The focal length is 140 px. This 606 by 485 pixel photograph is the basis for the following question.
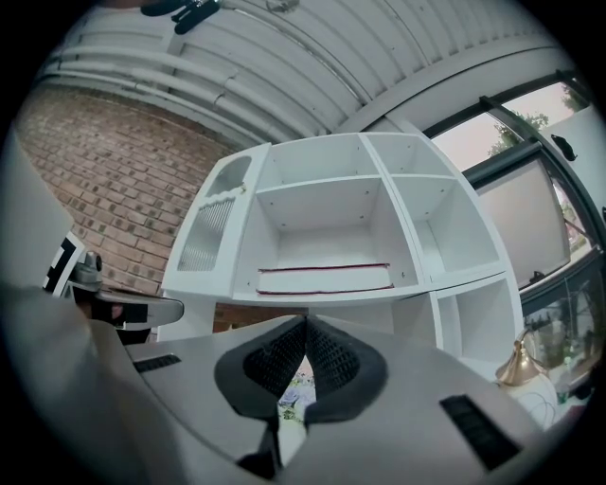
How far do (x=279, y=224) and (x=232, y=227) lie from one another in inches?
9.66

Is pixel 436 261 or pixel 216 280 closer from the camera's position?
pixel 216 280

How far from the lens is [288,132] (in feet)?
3.520

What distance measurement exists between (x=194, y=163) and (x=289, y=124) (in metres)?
0.792

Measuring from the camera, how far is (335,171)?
2.260 ft

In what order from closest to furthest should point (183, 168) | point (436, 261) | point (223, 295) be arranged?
point (223, 295) < point (436, 261) < point (183, 168)

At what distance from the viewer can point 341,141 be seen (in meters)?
0.558

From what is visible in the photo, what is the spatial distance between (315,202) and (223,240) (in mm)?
313

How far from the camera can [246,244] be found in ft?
1.246

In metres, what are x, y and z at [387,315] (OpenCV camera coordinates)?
(0.287, 0.255, 0.426)

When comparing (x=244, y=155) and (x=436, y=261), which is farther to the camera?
(x=244, y=155)

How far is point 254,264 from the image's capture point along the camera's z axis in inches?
16.22

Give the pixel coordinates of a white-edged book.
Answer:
(324,278)

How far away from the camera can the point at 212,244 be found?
0.383 m

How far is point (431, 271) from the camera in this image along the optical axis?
446 millimetres

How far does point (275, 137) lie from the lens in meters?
1.056

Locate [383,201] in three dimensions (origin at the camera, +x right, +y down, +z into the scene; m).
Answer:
(0.235, -0.125, 0.392)

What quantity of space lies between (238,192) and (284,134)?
1.019m
